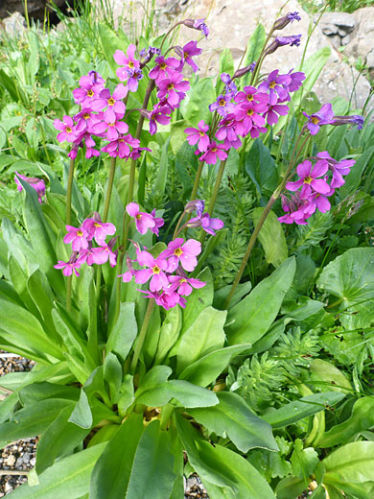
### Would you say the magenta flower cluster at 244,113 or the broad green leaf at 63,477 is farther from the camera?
the broad green leaf

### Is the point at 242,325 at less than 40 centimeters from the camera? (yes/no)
no

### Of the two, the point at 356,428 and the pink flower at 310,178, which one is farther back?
the point at 356,428

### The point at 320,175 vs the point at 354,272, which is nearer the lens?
the point at 320,175

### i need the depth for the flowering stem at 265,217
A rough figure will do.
50 centimeters

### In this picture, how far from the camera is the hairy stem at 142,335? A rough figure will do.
52 centimeters

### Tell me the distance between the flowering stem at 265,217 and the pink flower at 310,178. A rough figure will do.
5 centimeters

